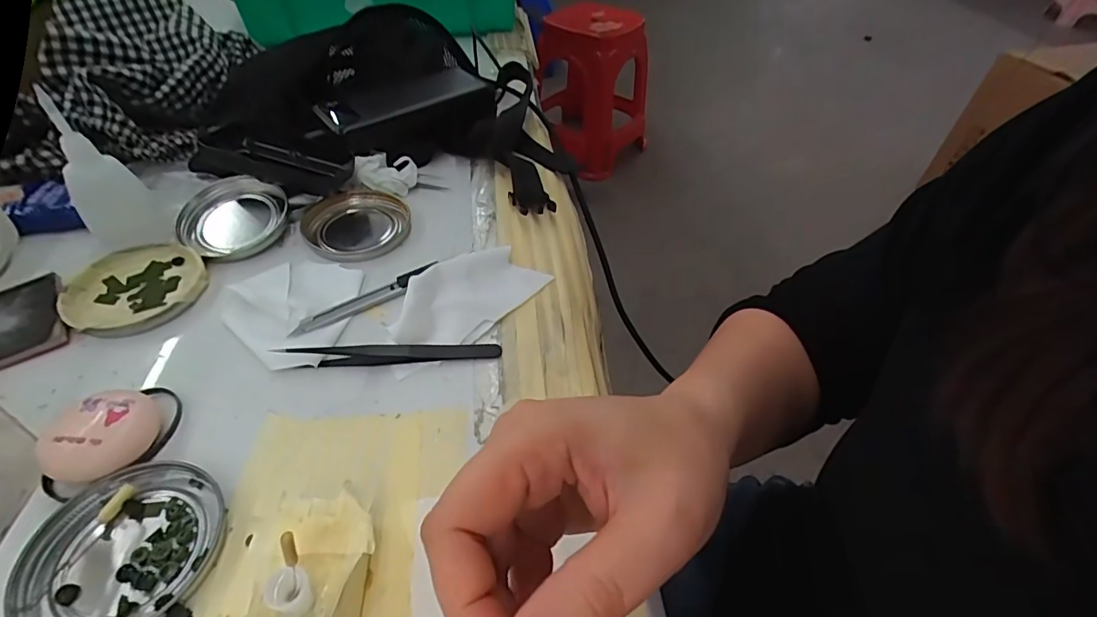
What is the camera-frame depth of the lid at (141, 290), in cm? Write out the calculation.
Edge pixels: (58, 315), (204, 267)
Real size across the view ≈ 10.2 cm
Size in pixels = √((204 - 58)² + (315 - 267)²) = 154 px
Focal length ≈ 510 px
Depth = focal length × real size / size in pixels = 510 × 10.2 / 154 = 33.8 cm
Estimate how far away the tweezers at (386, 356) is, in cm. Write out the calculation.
Edge pixels: (273, 351), (500, 345)
Real size across the view ≈ 13.6 cm
Size in pixels = √((500 - 273)² + (351 - 345)²) = 227 px
Depth = focal length × real size / size in pixels = 510 × 13.6 / 227 = 30.6 cm
